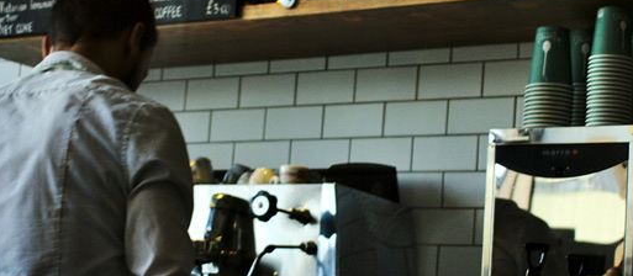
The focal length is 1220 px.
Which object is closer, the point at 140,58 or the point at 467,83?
the point at 140,58

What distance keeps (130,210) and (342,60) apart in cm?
198

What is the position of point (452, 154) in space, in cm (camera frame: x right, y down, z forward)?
(41, 5, 372)

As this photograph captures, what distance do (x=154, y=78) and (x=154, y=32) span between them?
1872mm

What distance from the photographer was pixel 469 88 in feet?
12.3

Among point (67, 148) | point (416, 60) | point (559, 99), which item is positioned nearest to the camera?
point (67, 148)

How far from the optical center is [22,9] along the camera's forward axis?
4.07 meters

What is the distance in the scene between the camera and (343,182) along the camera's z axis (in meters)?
3.65

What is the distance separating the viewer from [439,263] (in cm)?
366

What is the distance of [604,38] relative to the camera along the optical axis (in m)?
3.16

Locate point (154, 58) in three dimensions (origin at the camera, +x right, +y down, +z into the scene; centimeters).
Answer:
(-56, -28, 423)

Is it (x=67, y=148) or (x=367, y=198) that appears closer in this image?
(x=67, y=148)

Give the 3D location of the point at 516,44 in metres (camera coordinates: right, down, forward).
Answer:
(0.60, -0.28, 3.68)

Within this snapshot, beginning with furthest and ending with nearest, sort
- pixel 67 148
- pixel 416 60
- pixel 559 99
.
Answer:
pixel 416 60, pixel 559 99, pixel 67 148

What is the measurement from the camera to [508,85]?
3673mm

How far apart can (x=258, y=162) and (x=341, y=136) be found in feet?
1.06

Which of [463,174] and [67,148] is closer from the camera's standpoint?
[67,148]

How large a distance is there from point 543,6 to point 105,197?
160cm

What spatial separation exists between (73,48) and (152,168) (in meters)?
0.47

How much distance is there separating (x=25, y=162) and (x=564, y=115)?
1.59 meters

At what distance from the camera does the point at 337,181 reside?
361cm

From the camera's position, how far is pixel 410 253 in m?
3.65

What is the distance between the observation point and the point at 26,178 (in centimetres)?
212
